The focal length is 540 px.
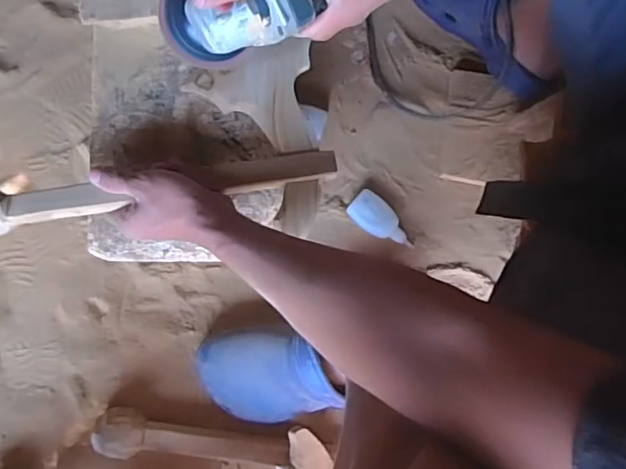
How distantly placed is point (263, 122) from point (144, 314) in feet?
1.047

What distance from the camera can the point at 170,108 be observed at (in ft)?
1.826

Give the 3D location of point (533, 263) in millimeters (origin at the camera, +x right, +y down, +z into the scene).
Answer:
(175, 20, 474)

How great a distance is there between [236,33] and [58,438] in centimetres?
55.2

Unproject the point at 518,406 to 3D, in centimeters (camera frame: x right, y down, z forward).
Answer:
(9.2, 7.7, 27.7)

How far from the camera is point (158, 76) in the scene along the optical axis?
0.556 metres

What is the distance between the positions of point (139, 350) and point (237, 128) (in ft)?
1.058

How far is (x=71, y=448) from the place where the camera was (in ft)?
2.182

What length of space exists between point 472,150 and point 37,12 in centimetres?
63.9

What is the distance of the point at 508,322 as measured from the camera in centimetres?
32.7

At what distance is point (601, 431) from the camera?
0.802 ft

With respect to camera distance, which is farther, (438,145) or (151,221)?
(438,145)

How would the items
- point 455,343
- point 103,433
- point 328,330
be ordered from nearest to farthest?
point 455,343
point 328,330
point 103,433

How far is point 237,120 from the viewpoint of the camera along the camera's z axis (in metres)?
0.556

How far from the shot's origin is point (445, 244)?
72.6 cm

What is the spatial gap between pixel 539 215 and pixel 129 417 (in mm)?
497

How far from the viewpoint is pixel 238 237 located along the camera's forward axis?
1.441 feet

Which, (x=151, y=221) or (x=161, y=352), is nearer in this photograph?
(x=151, y=221)

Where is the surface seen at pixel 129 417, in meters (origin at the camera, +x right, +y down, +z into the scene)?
(-0.221, 0.214, 0.647)

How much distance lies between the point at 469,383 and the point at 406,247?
1.375 feet

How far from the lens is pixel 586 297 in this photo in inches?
17.86

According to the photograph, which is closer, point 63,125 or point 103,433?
point 103,433

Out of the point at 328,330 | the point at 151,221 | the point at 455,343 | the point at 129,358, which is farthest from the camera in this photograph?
the point at 129,358
